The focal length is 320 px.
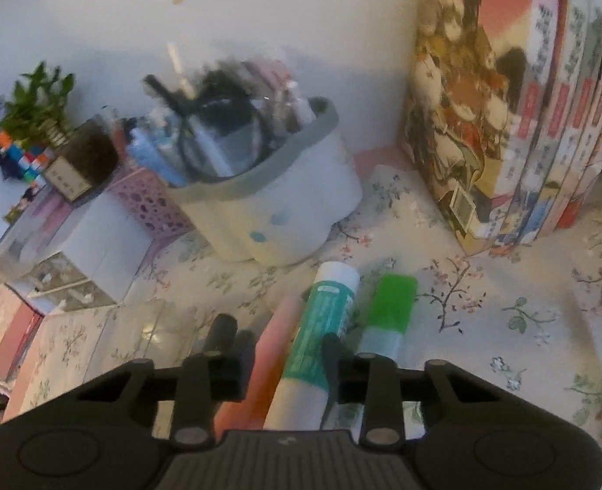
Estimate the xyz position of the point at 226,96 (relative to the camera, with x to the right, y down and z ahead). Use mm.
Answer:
(-48, -98, 196)

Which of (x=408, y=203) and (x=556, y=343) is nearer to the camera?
(x=556, y=343)

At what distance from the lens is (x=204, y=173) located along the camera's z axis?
0.708 feet

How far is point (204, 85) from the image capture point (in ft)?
0.664

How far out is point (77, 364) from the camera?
0.912 feet

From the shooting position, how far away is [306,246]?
0.246m

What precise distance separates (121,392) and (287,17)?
0.303m

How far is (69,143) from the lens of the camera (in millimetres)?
281

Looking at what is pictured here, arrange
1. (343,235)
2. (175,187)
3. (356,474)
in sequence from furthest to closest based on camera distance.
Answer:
(343,235) → (175,187) → (356,474)

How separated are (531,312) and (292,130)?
0.621 feet

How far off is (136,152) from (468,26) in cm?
23.9

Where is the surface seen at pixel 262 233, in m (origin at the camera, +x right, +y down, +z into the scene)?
(-0.027, -0.008, 0.230)

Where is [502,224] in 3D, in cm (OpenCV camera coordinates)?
(12.5, -1.4, 17.4)

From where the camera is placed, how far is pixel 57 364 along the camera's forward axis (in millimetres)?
293

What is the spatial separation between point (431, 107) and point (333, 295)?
16.7cm

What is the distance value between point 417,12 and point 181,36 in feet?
0.726

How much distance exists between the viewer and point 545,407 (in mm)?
116

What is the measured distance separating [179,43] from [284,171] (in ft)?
0.602

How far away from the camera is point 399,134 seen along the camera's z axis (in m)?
0.310

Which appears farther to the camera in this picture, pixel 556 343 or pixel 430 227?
pixel 430 227

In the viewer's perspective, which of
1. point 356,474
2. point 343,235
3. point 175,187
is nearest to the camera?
point 356,474

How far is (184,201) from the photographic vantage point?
0.782 feet

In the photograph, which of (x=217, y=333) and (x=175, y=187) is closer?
(x=217, y=333)
